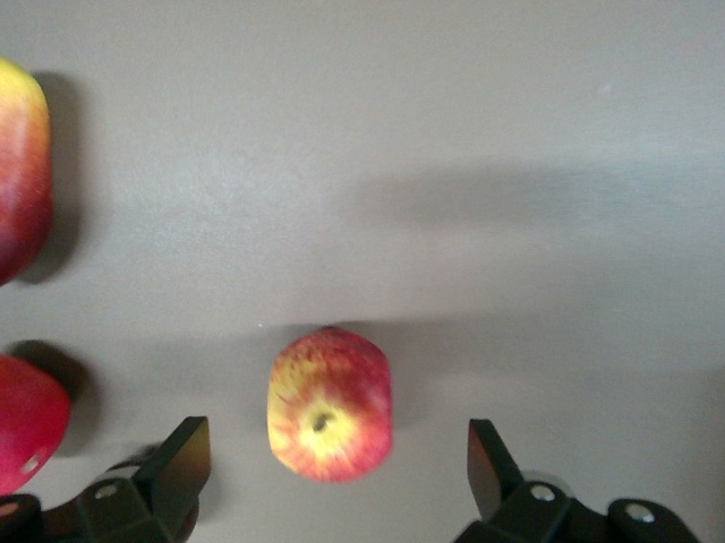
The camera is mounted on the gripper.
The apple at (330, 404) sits 201 millimeters from the camera.
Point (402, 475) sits 274 millimeters from the camera.
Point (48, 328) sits 263 millimeters from the camera.
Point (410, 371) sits 262 millimeters from the camera.
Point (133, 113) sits 241 millimeters from the camera.
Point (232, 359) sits 264 millimeters from the camera.
